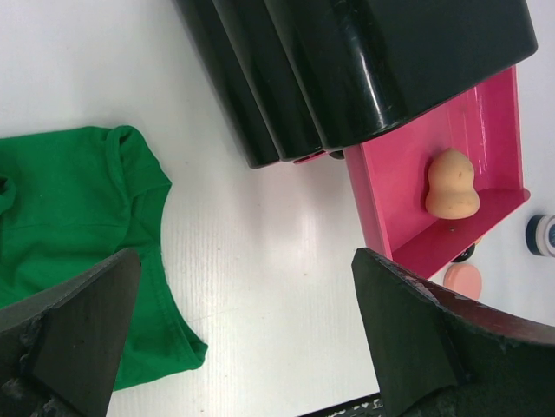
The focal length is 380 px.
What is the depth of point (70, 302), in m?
0.092
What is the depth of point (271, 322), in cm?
38.2
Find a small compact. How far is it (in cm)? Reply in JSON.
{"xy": [546, 230], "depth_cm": 54.3}
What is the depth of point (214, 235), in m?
0.357
